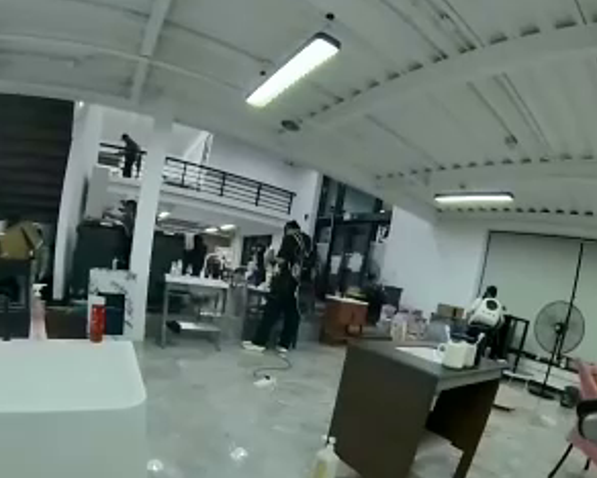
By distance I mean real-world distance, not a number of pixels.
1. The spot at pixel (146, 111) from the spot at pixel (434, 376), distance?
390.5 centimeters
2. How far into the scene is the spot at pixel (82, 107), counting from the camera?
339.3 centimeters
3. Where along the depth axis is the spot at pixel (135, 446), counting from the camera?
70.8 centimeters
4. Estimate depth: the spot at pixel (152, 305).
357.9 centimeters
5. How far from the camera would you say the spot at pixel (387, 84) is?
284.3 centimeters
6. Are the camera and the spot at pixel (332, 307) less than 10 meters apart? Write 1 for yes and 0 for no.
1
